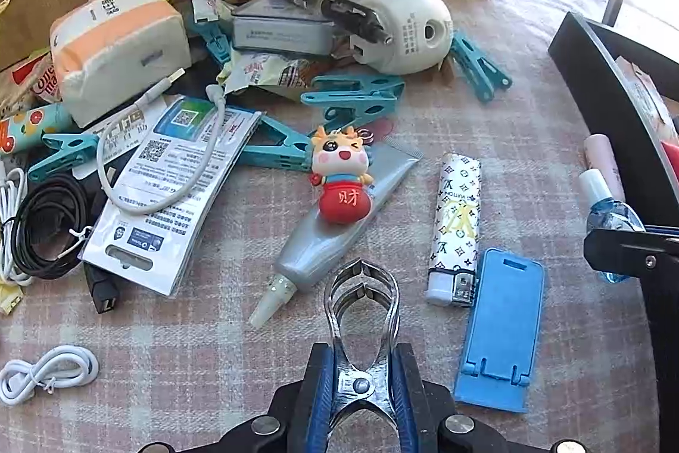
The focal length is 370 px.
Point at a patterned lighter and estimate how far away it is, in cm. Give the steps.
Location: (455, 223)
Endpoints: (433, 227), (479, 233)
Size in the image = √((479 − 433)² + (233 − 227)²) = 46 px
Real size ≈ 2.2 cm
Depth = focal length × real size ÷ size in the image = 370 × 2.2 ÷ 46 = 17.7 cm
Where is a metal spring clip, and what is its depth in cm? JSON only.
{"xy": [361, 320], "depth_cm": 15.4}
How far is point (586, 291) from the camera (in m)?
0.168
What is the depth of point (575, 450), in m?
0.063
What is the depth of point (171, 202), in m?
0.141
